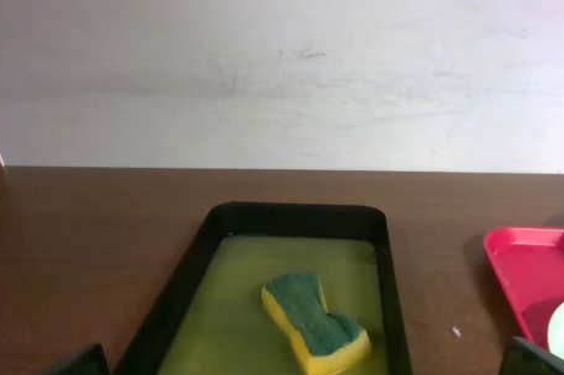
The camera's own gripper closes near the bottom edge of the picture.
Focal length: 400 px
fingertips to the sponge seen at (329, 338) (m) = 0.205
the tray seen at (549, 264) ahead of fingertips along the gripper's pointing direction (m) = 0.275
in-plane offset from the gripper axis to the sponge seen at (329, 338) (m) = right 0.016; down 0.134
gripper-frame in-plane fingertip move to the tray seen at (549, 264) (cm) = right 24.9; down 14.5
